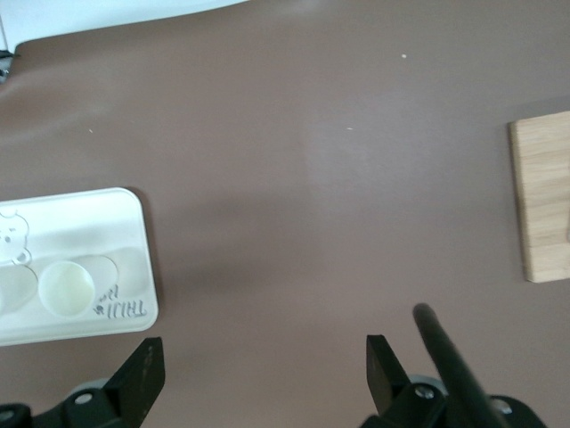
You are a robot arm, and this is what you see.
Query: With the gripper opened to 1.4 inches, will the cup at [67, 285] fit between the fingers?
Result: No
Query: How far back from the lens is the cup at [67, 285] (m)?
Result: Around 0.455 metres
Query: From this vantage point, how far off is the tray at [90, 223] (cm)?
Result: Around 52.0 centimetres
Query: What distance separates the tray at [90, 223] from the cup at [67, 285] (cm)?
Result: Around 10.4 centimetres
